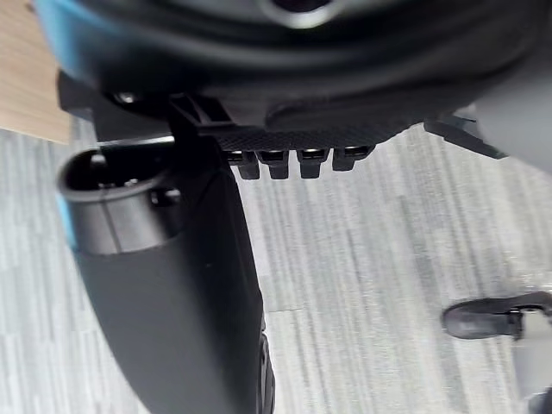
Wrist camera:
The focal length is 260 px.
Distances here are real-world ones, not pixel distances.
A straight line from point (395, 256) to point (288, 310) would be 29 cm long.
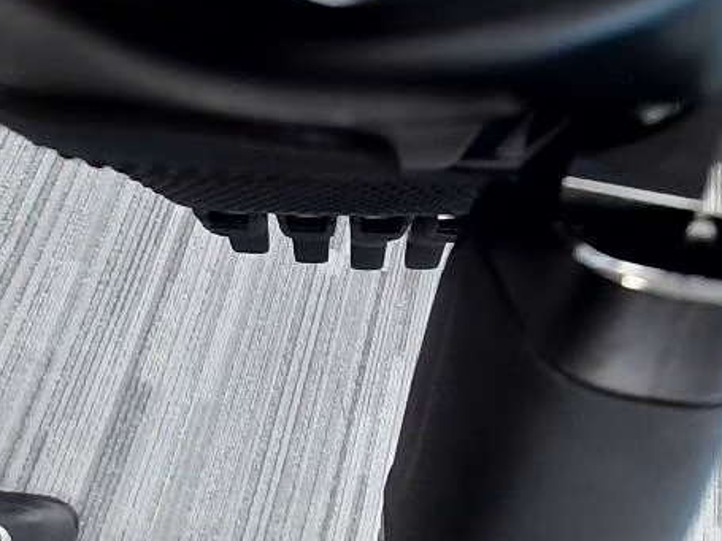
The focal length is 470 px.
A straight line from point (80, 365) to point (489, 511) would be 60 cm long.
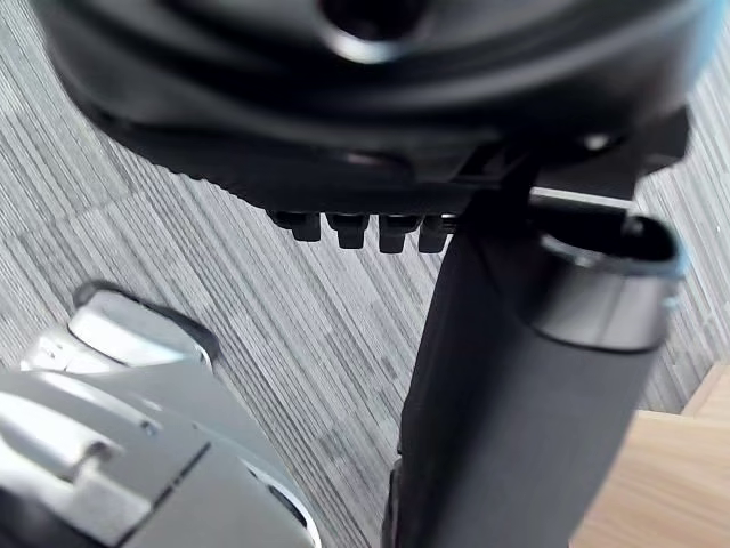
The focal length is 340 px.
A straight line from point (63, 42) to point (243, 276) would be 55 cm long.
